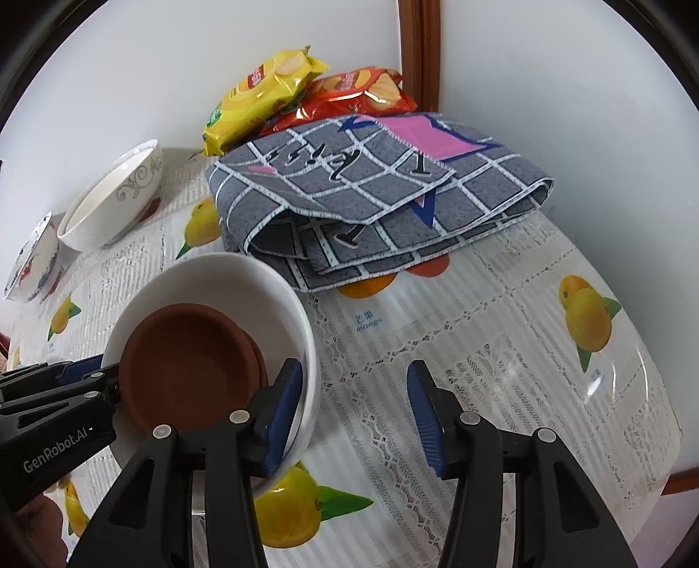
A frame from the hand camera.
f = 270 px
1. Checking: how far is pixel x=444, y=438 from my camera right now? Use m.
0.068
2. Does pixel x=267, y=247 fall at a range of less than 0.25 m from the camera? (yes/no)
Yes.
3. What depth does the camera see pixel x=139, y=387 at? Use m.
0.092
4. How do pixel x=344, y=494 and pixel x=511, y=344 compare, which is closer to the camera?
pixel x=344, y=494
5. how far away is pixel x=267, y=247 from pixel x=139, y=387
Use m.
0.110
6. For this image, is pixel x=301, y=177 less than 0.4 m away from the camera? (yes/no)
Yes.
